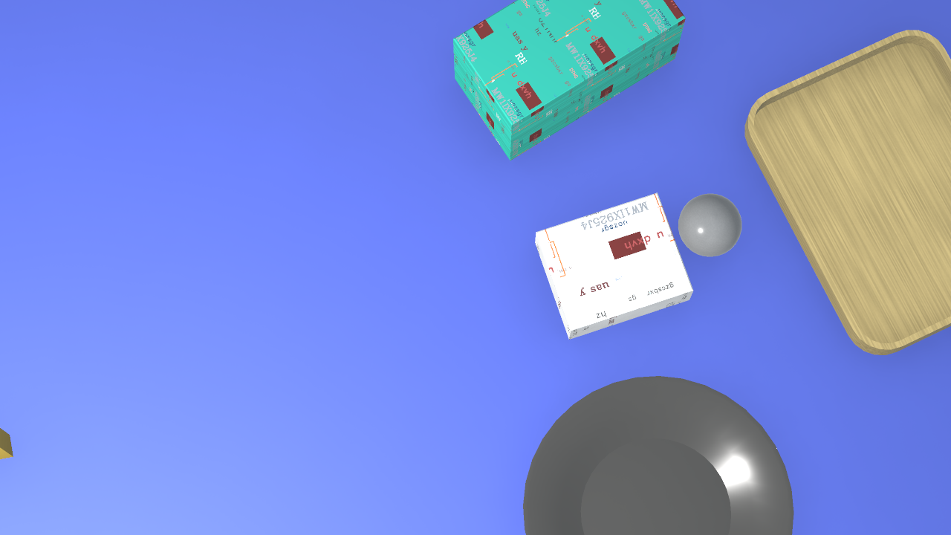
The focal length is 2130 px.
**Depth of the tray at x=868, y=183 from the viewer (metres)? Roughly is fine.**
1.4 meters.

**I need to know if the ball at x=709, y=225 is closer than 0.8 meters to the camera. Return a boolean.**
False

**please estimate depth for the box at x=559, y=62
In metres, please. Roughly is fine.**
1.3 meters.

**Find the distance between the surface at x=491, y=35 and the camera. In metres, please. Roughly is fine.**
1.3 meters.

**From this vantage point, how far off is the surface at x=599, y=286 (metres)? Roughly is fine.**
1.3 meters.

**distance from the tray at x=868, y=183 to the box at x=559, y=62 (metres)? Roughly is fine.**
0.2 meters.

